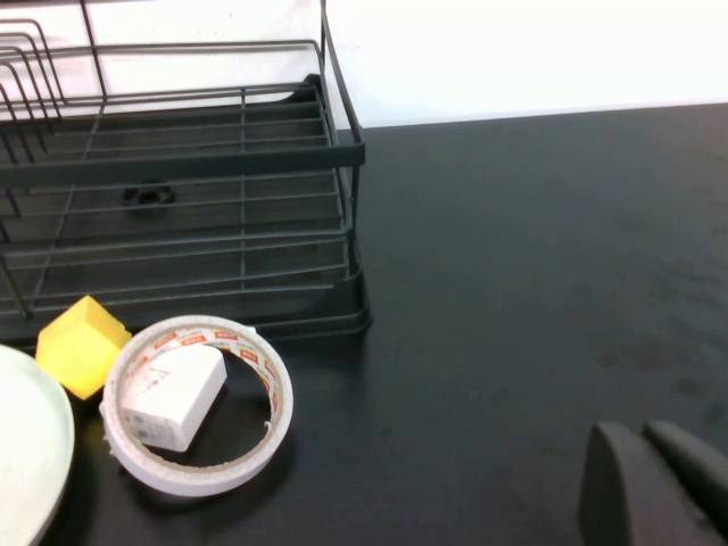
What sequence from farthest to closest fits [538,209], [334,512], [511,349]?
[538,209]
[511,349]
[334,512]

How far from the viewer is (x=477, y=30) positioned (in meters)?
0.679

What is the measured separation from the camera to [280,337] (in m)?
0.449

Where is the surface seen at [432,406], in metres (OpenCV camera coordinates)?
(0.043, 0.071, 0.412)

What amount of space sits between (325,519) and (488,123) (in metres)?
0.449

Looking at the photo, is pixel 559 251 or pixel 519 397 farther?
pixel 559 251

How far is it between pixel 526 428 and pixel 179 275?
0.255m

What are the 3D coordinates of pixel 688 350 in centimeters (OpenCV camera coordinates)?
(21.3, 4.1, 45.3)

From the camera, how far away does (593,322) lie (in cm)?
47.0

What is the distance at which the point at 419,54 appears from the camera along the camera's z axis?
2.247 ft

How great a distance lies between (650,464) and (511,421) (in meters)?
0.316

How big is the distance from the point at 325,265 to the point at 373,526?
0.201 meters

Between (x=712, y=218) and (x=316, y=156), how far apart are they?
364 millimetres

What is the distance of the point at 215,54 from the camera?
0.666 metres

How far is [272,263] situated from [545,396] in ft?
0.689

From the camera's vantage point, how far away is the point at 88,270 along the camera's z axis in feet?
1.596

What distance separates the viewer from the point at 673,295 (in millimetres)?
494

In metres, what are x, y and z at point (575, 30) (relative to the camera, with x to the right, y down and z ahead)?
(0.213, -0.257, 0.693)

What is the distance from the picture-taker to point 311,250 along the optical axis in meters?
0.509

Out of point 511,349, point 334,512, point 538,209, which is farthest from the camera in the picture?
point 538,209

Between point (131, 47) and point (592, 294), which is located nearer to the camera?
point (592, 294)

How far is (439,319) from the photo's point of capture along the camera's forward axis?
46.8 cm
